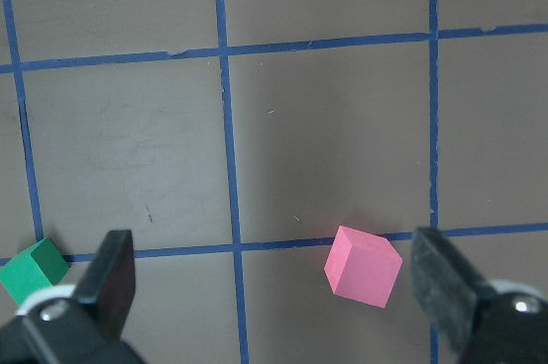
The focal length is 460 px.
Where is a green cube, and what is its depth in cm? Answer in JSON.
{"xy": [38, 267], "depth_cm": 51.7}
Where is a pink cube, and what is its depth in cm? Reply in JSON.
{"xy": [364, 264], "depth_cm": 49.5}
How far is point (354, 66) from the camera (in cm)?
52.9
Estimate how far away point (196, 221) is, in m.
0.560
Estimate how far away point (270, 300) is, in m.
0.576
